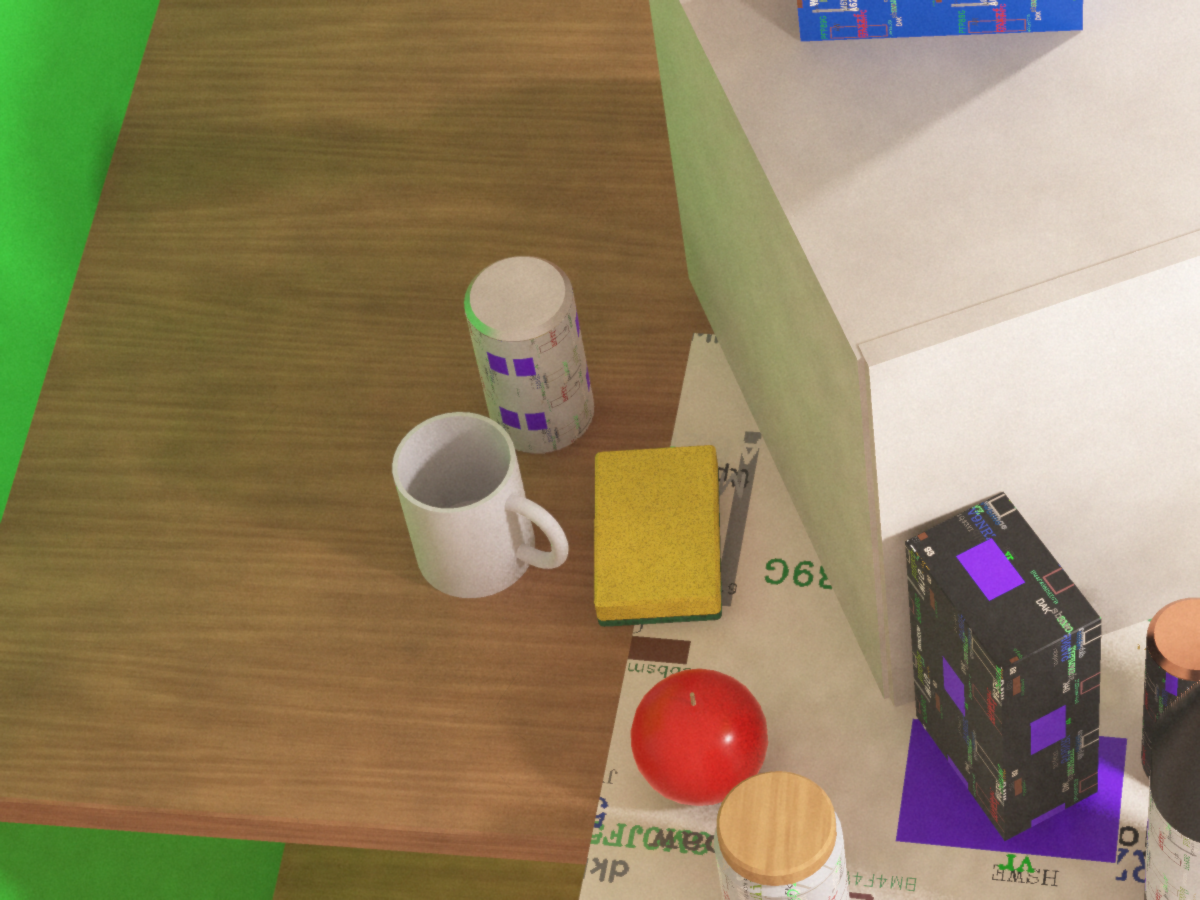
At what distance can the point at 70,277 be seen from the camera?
6.981ft

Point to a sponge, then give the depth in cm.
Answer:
(657, 536), 192.8 cm

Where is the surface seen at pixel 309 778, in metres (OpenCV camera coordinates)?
(-0.171, 0.193, 1.885)

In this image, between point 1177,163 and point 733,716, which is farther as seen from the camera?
point 733,716

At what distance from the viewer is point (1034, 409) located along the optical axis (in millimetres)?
1682

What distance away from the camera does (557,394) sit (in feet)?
6.43

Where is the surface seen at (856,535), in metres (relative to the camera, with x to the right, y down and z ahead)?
(0.143, 0.048, 1.781)

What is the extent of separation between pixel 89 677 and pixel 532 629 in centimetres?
27.1

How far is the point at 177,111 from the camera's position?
2217mm

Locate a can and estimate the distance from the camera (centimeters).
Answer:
[530, 352], 192.0 centimeters

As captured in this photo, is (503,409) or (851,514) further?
(503,409)

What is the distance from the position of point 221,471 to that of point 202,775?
0.22m

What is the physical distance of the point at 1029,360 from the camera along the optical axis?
1647mm

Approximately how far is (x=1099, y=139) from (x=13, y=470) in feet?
2.47

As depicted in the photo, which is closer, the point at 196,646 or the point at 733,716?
the point at 733,716

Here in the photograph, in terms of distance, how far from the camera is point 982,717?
68.25 inches

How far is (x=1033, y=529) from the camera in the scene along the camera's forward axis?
1.77 meters

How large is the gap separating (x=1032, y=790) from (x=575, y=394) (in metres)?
0.39

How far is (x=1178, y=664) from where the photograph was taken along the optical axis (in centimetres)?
170.7
